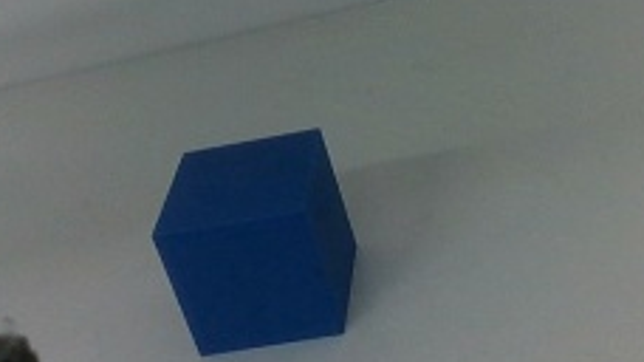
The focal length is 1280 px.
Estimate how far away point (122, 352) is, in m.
0.44
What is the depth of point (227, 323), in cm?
42.0
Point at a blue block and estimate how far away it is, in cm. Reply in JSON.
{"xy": [252, 238], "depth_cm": 39.9}
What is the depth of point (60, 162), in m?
0.58
